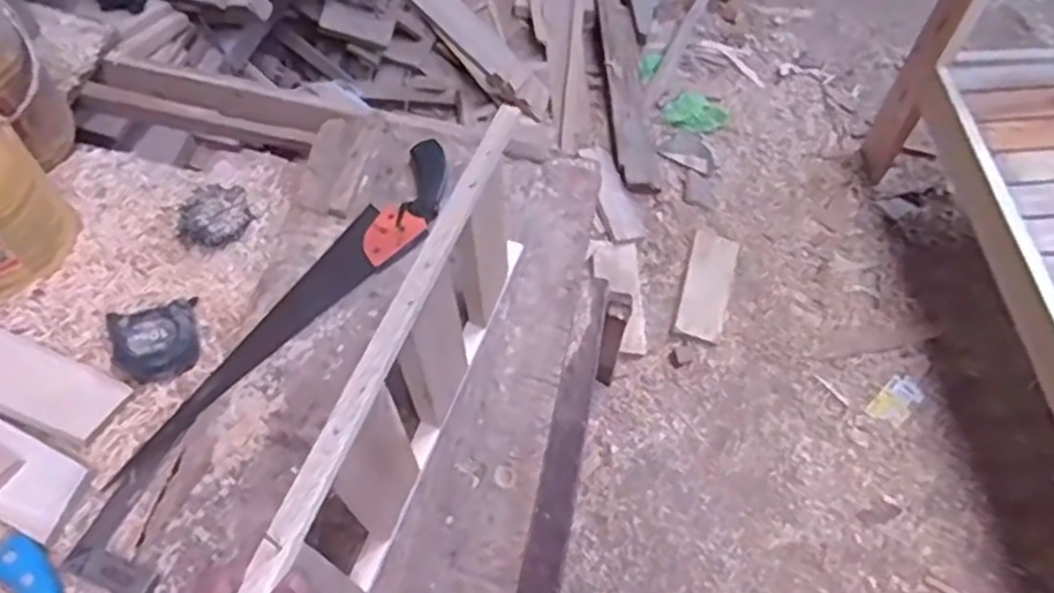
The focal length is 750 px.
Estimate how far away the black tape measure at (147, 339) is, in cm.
80.0
